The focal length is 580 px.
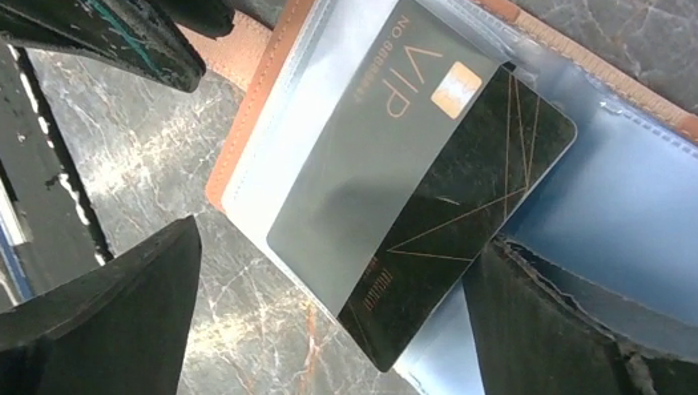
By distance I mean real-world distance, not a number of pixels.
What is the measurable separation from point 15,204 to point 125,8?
0.574 feet

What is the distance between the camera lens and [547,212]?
0.135m

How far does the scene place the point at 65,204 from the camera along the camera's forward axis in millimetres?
240

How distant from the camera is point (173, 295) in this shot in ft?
0.406

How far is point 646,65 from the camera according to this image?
129 millimetres

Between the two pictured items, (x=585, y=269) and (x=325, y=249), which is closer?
(x=585, y=269)

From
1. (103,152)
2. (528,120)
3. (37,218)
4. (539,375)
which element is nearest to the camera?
(539,375)

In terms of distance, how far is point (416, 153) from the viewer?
5.52 inches

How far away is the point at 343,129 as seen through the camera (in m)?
0.153

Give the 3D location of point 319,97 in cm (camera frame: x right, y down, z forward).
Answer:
(-0.8, -2.8, 15.8)

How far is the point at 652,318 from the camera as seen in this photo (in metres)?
0.085

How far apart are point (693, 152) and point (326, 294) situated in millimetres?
96

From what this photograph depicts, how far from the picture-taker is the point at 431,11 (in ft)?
0.447

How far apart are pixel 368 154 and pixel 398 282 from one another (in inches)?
1.31

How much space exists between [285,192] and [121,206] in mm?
90

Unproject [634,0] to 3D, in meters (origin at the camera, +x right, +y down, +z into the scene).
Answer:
(0.064, -0.044, 0.127)

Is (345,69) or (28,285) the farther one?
(28,285)

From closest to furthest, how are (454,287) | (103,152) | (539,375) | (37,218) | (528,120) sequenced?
(539,375) → (528,120) → (454,287) → (103,152) → (37,218)

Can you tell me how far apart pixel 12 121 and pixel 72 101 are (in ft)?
0.140

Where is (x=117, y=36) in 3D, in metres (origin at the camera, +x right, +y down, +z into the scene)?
(-0.056, -0.039, 0.134)

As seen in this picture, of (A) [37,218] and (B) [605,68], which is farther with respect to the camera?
(A) [37,218]

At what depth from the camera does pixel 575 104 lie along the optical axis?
0.130 metres
